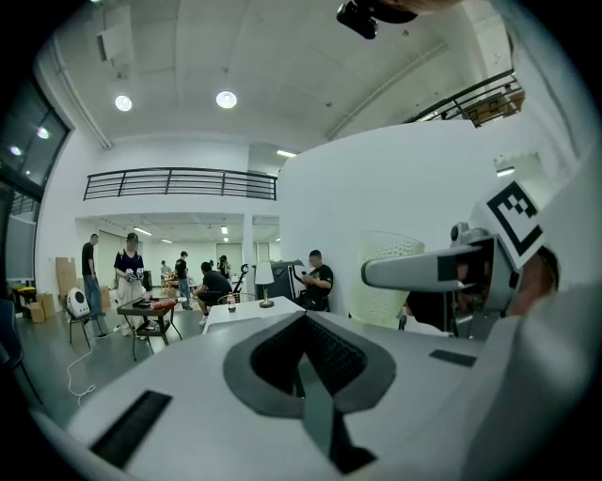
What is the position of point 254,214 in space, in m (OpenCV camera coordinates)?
(-1.245, -0.711, 3.626)

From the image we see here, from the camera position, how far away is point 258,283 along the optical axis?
1100mm

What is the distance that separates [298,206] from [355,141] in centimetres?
161.3

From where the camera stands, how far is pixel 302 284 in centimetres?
223.2

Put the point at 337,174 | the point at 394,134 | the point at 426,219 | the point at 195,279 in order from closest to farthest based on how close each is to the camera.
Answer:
the point at 426,219 → the point at 394,134 → the point at 337,174 → the point at 195,279

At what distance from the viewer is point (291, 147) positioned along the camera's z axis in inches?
172.69

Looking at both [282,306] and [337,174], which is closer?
[282,306]

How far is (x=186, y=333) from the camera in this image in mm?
1811

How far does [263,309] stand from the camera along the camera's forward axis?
3.456ft

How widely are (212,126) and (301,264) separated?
15.947 feet

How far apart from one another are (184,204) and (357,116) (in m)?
6.334

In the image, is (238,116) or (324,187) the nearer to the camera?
(324,187)

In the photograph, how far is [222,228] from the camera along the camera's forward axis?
4495mm

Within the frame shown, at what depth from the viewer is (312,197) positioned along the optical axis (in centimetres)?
242.3

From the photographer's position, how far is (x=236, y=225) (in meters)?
4.893

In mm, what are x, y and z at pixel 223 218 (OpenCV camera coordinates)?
(-2321, -685, 3890)

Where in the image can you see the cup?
[378,305]

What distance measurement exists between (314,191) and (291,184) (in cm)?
104.5
